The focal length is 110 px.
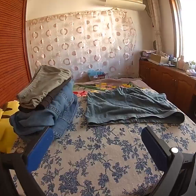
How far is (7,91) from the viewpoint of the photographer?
682 millimetres

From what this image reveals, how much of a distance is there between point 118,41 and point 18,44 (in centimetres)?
182.4

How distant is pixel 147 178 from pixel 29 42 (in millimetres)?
2515

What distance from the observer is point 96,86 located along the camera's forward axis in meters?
1.379

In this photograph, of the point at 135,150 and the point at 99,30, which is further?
the point at 99,30

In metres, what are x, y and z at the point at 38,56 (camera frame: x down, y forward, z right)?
(-0.869, 1.808, -1.244)

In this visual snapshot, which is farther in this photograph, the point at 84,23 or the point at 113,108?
the point at 84,23

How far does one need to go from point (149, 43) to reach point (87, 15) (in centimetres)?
151.7

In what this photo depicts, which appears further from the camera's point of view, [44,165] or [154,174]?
[44,165]

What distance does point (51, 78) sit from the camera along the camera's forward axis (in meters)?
0.334

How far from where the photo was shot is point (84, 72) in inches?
84.94

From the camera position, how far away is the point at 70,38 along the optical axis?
1.799m

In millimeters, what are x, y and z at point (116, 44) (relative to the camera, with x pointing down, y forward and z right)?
(-1113, 1970, 378)

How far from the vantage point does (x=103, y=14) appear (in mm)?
1661

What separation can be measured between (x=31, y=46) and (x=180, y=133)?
8.175 ft

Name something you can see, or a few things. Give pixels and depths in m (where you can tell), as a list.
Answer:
- yellow plush toy (3, 129)
- floral-covered bed (98, 163): 0.216 m

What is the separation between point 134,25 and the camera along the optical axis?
1.823 meters

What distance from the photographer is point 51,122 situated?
10.23 inches
